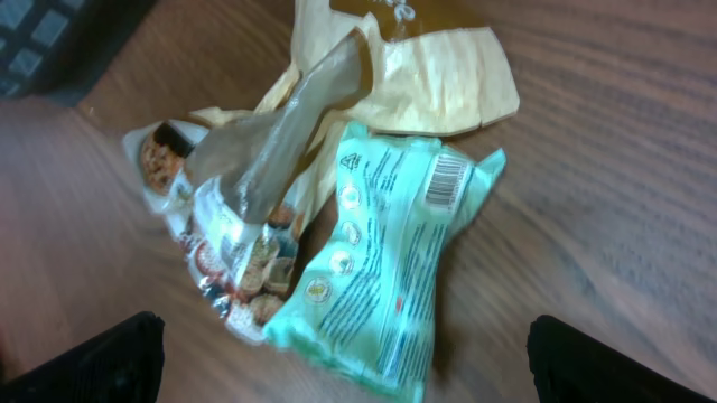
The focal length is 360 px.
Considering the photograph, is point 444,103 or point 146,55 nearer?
point 444,103

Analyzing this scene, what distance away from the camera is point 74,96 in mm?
328

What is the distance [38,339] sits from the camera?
29.4 centimetres

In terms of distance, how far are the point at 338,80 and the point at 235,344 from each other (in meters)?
0.166

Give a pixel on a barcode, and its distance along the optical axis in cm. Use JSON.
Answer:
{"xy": [447, 178], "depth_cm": 15.9}

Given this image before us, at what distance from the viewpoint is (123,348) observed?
0.257 feet

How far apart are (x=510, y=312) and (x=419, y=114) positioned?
0.099 meters

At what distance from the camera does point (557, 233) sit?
162 millimetres

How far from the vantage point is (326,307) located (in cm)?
16.6

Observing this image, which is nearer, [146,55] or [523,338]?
[523,338]

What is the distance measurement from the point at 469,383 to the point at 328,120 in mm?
142

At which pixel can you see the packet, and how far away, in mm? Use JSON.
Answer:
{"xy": [392, 258], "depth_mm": 156}

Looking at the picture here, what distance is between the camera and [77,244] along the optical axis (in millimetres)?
296

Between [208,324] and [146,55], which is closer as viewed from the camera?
[208,324]

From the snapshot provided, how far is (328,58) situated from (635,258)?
151mm

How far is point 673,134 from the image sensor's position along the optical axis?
152 millimetres

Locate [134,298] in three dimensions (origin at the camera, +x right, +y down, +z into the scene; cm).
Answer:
(-15.9, 7.1, 25.9)

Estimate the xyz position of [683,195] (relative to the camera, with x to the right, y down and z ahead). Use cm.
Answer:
(13.5, -0.2, 14.7)

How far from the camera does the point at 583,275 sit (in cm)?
15.6
